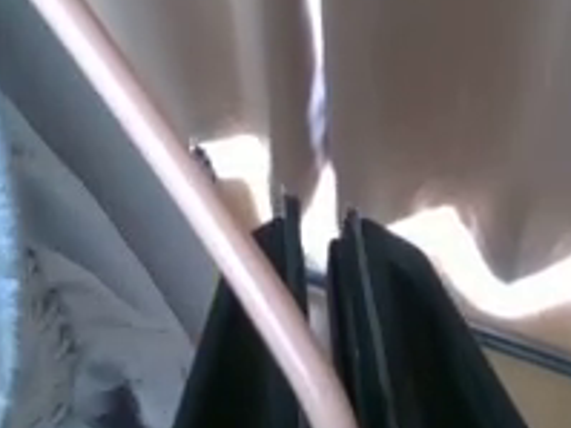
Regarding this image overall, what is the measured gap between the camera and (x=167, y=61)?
0.98 meters

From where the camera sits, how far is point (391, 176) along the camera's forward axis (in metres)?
1.06

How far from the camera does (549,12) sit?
2.484 feet

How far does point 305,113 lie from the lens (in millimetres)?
1005

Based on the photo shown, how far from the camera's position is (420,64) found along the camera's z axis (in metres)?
0.87

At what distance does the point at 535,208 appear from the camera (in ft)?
3.34
